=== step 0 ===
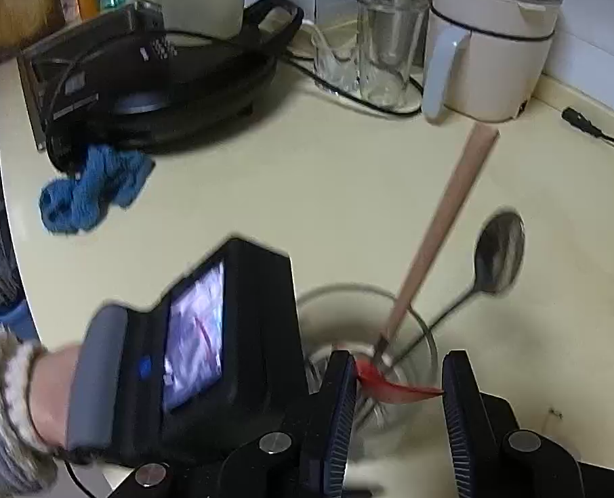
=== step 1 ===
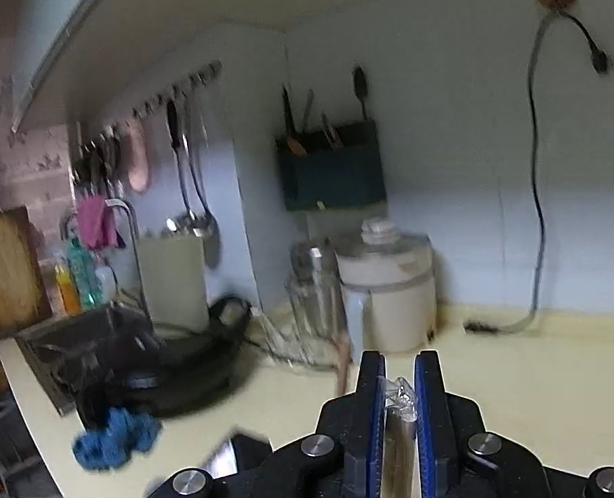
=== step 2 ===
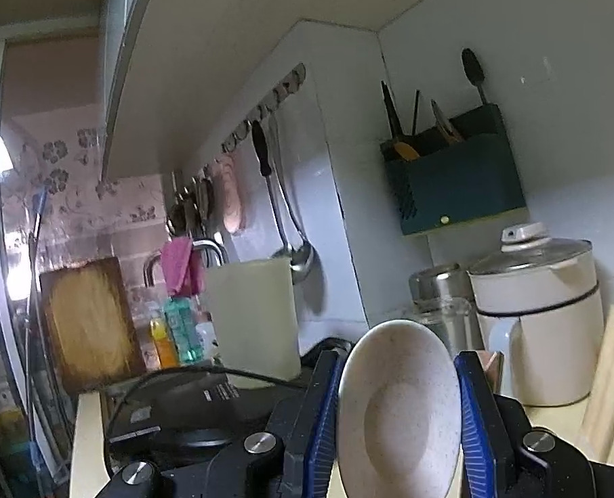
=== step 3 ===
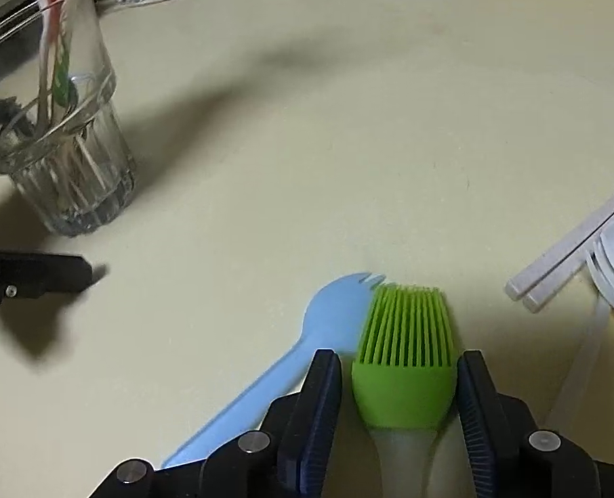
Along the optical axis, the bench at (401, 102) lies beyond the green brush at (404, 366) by one hundred seven millimetres.
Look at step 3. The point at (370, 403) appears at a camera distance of one hundred twelve millimetres.
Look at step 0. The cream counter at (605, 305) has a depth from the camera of three hundred ten millimetres.
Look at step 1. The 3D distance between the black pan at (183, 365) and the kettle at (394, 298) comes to three hundred fifty-three millimetres.
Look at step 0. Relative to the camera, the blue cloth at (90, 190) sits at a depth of four hundred four millimetres.
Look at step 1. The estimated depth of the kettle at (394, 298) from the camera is six hundred sixty-five millimetres.
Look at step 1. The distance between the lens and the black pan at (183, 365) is six hundred five millimetres.
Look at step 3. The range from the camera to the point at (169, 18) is three hundred ninety-seven millimetres.
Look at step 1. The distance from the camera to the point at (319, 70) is eight hundred thirty-nine millimetres.
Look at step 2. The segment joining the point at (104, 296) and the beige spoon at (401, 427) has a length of one thousand four hundred two millimetres.
